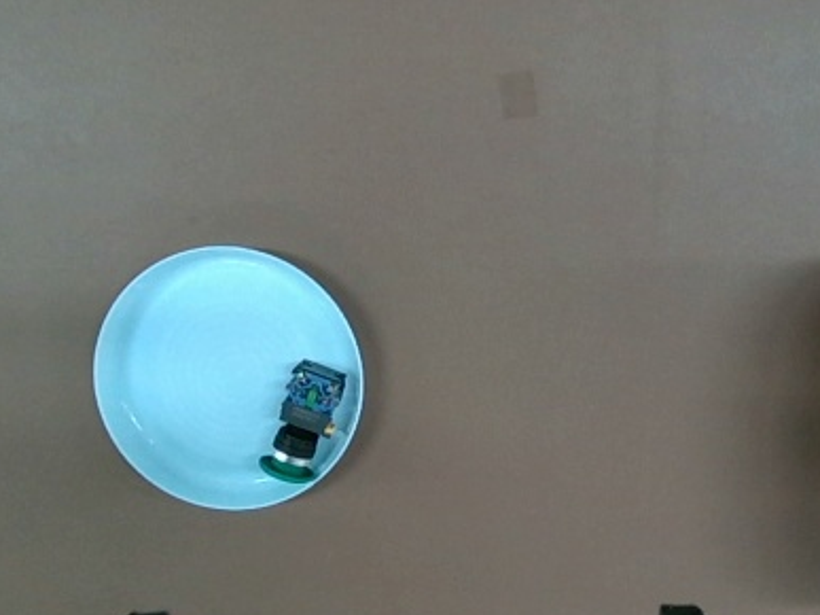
Q: Give me the range from the camera to the light blue plate. Tell me briefly.
A: Around 56.7 centimetres.
Q: What would you say the width of the light blue plate is? Answer in a sentence.
A: It measures about 18.4 centimetres.
